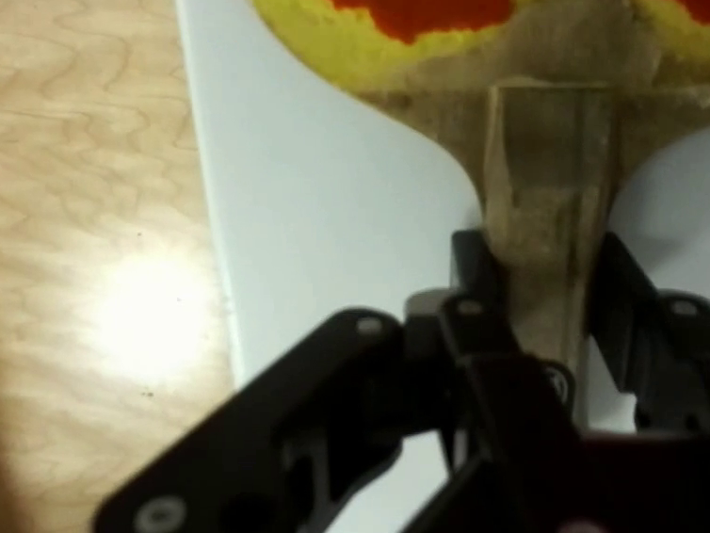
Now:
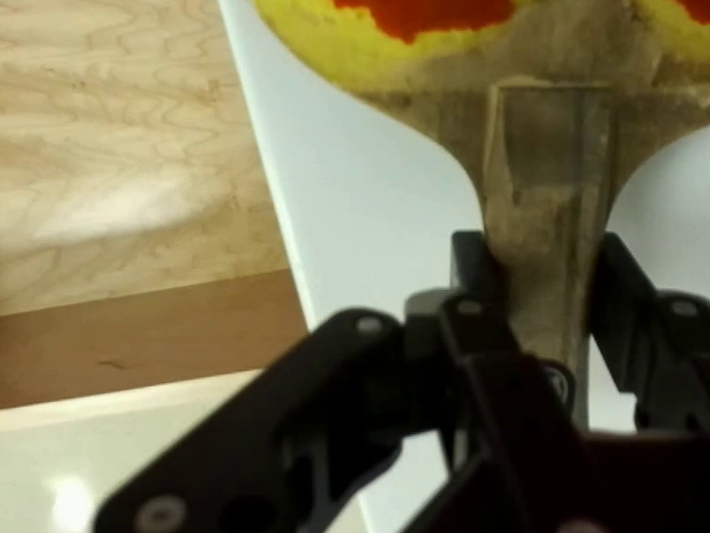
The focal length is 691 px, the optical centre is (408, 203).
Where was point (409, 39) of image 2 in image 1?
moved
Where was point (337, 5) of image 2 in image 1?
moved
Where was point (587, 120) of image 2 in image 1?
moved
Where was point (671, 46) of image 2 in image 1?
moved
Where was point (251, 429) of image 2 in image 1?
on the gripper
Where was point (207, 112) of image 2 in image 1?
hidden
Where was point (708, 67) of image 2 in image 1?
moved
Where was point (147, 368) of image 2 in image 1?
out of view
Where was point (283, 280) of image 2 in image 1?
out of view
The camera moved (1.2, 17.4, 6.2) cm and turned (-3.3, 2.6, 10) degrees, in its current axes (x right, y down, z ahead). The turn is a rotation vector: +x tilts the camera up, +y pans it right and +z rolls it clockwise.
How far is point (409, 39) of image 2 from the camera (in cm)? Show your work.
Same point in image 1: it moved, so can't triangulate
Depth ≈ 13.6 cm
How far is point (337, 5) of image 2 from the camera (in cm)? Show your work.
Same point in image 1: it moved, so can't triangulate
Depth ≈ 13.3 cm
